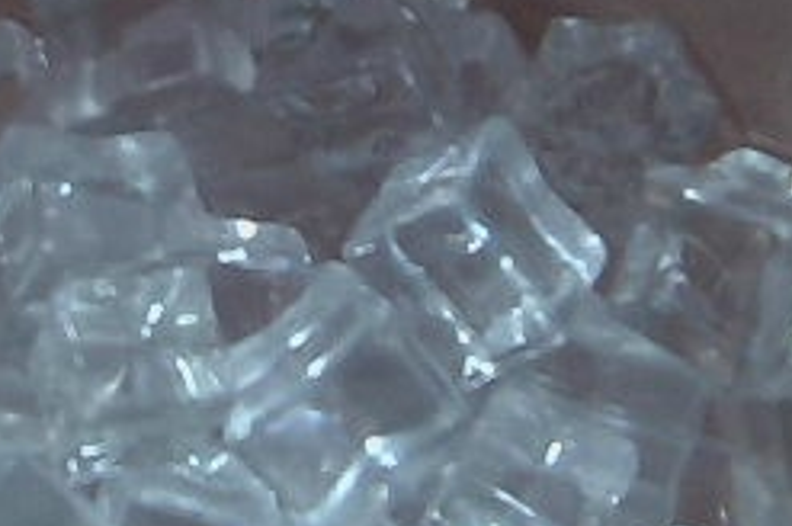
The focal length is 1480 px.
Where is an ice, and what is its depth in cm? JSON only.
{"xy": [466, 238], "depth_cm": 18.2}
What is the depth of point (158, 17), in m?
0.187
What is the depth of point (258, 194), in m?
0.187
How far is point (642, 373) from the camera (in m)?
0.182
